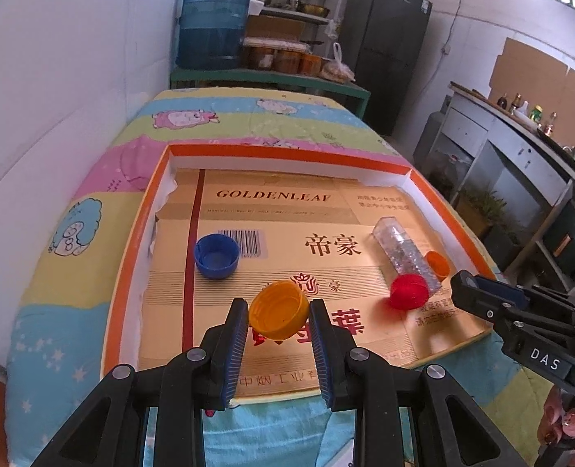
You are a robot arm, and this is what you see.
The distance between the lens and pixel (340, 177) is 295 mm.
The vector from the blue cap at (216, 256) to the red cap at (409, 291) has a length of 139 mm.
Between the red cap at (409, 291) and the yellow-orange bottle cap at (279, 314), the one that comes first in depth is the yellow-orange bottle cap.
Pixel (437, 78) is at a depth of 1600 mm.
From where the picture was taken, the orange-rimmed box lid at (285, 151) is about 263 mm away.
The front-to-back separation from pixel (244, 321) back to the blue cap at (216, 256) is 65 mm.
